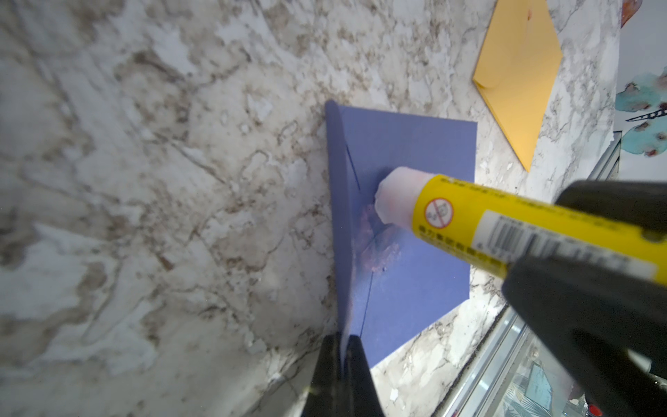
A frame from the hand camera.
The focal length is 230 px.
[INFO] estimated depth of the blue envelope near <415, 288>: 12 cm
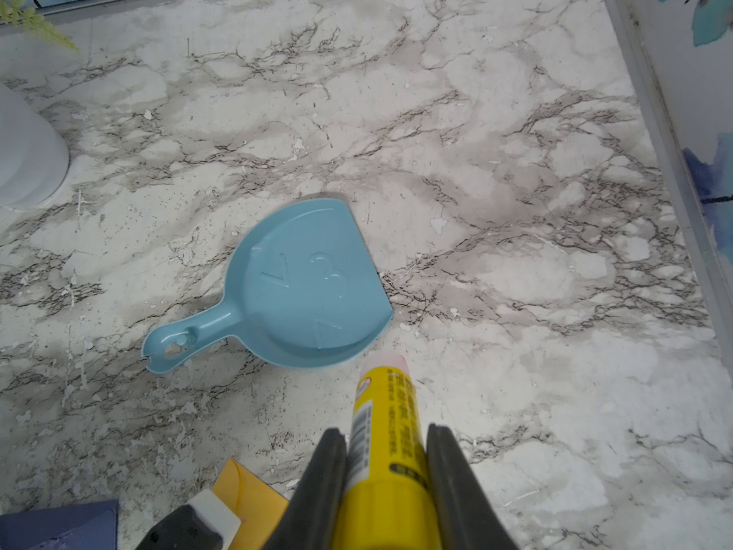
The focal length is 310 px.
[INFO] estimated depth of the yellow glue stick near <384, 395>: 10 cm
